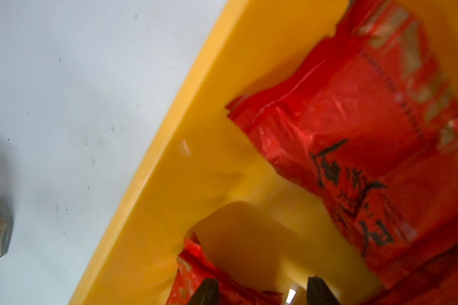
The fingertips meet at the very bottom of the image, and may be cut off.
Sideways, where's the shallow yellow-orange plastic storage box located at (256, 214) compared to the fingertips? -> left: 0.3 centimeters
In the gripper's own coordinates, how far up or down is the shallow yellow-orange plastic storage box located at (256, 214) from its approach axis? -> up: 1.2 centimeters
how far do the fingers have to go forward to get to the shallow yellow-orange plastic storage box located at (256, 214) -> 3.3 centimeters
